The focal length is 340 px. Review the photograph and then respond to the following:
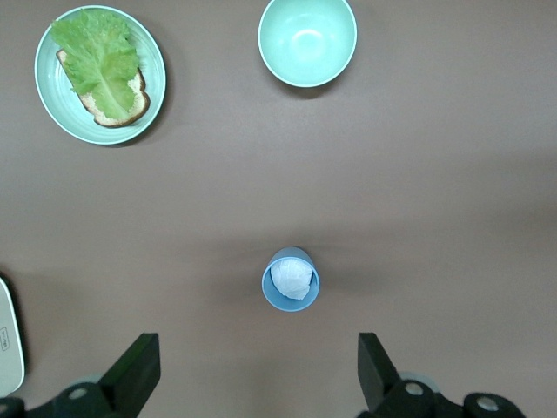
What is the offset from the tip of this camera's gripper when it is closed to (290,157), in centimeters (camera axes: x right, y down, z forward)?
(2.4, -14.9, 36.5)

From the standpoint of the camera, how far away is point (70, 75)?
1.620ft

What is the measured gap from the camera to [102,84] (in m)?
0.487

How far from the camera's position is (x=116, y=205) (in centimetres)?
55.2

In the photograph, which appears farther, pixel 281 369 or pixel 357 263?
pixel 281 369

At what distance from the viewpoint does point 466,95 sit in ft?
1.656

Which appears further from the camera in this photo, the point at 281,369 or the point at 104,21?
the point at 281,369

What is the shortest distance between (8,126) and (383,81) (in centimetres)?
59.5

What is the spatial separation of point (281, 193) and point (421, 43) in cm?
30.6

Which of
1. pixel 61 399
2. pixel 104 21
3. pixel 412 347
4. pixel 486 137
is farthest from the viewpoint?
pixel 412 347

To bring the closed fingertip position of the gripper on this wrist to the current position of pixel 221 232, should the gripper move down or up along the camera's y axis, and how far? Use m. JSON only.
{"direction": "up", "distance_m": 0.029}

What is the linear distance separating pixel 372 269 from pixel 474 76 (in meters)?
0.333

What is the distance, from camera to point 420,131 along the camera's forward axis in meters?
0.516

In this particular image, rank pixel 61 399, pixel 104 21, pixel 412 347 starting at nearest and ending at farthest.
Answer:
pixel 61 399 < pixel 104 21 < pixel 412 347

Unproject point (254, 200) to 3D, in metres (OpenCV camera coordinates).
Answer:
(-0.043, -0.019, 0.543)

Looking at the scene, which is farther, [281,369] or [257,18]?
[281,369]

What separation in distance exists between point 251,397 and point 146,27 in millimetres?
637

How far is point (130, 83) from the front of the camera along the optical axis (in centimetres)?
50.4

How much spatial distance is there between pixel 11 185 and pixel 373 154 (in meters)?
0.591

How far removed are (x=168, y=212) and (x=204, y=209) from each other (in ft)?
0.199

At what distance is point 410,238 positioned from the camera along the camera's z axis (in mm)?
544

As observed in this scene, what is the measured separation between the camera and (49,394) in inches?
24.23

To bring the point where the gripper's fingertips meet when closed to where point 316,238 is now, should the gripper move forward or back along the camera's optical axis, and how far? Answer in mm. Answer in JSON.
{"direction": "forward", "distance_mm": 385}

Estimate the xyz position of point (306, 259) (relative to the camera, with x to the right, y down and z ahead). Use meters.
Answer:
(0.038, 0.069, 0.498)

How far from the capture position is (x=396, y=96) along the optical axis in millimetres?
509

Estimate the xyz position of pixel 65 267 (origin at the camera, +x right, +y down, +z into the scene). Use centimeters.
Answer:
(-36.9, 9.4, 57.2)

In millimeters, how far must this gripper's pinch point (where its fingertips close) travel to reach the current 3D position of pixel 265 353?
461
